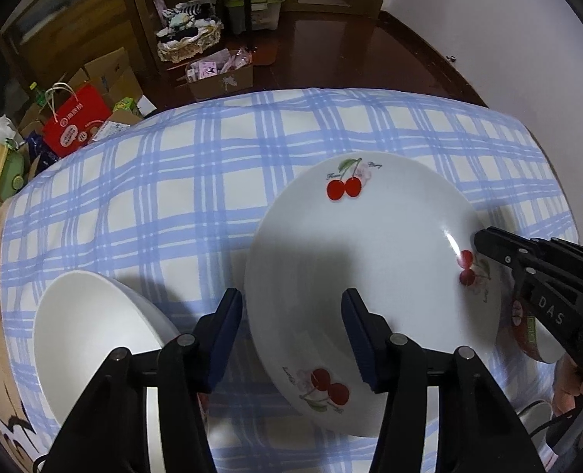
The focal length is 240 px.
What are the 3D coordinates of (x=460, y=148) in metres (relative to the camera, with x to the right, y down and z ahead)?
(0.169, -0.088, 0.183)

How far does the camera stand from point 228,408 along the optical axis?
4.68 inches

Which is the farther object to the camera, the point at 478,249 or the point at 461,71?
the point at 461,71

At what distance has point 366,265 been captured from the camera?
15.4 centimetres

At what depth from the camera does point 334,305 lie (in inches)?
5.67

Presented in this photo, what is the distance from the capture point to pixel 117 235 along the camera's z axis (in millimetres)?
144

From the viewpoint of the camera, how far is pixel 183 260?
14.1 cm

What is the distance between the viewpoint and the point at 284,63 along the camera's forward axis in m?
0.84

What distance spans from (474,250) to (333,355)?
5.31 inches

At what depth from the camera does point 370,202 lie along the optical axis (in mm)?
160

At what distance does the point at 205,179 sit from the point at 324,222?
8.8cm

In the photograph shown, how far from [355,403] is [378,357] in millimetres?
73

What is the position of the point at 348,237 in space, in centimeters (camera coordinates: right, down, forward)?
(3.8, 0.1, 15.6)

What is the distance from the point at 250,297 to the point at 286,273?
29 mm

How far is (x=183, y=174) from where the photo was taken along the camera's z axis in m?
0.16

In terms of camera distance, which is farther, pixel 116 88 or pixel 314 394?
pixel 116 88

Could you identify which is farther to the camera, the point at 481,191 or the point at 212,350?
the point at 481,191

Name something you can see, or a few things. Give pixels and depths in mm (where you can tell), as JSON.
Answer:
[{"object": "blue checked tablecloth", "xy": [180, 182], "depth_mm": 154}, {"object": "plain white bowl", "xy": [99, 329], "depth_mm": 113}, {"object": "red-patterned bowl", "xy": [527, 329]}, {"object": "cherry-print plate", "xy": [373, 252], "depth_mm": 156}]
